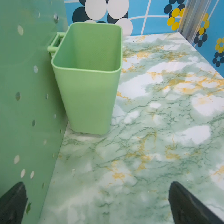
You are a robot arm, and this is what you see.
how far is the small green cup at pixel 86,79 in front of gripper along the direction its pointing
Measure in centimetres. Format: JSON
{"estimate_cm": 6.4}
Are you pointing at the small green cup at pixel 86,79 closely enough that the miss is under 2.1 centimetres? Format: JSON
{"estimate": false}
